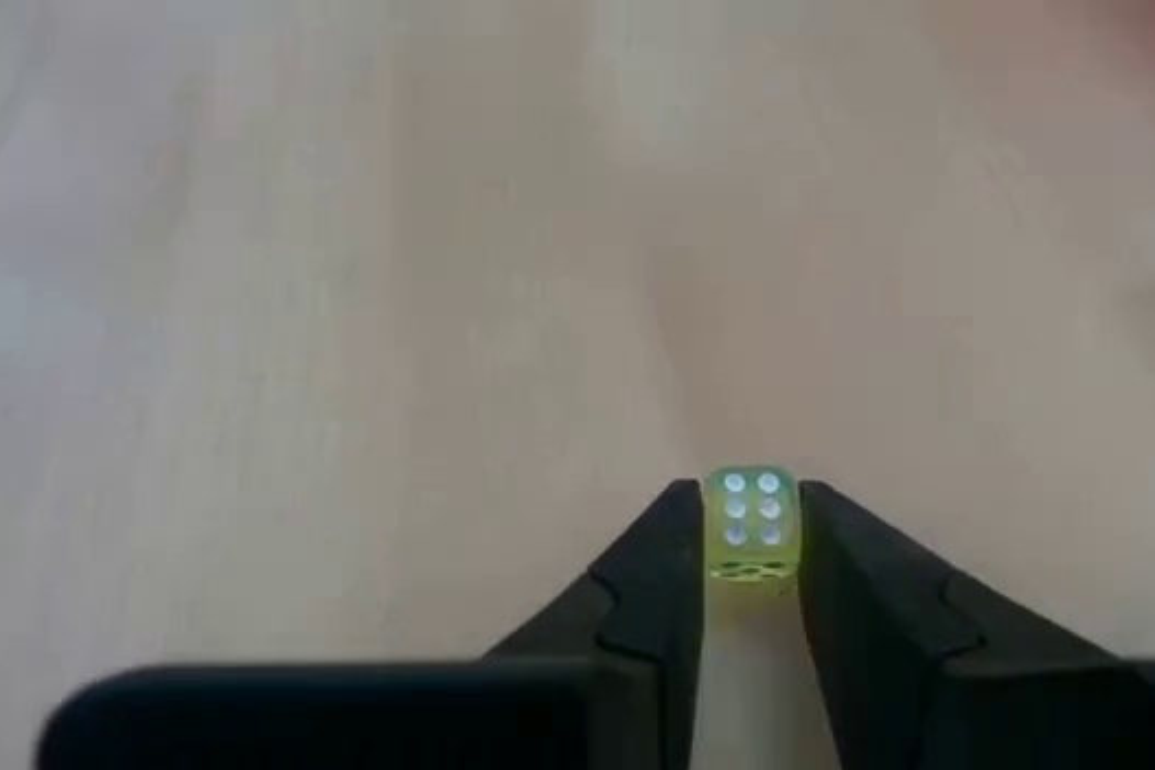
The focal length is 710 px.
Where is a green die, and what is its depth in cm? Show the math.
Pixel: (748, 492)
Opposite edges: (752, 468), (752, 580)
Apparent size = 580 − 468 = 112 px
Physical size ≈ 1.6 cm
Depth = focal length × physical size / apparent size = 710 × 1.6 / 112 = 10.1 cm
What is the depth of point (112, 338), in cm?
13.5
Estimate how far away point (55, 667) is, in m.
0.10
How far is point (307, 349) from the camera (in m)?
0.13
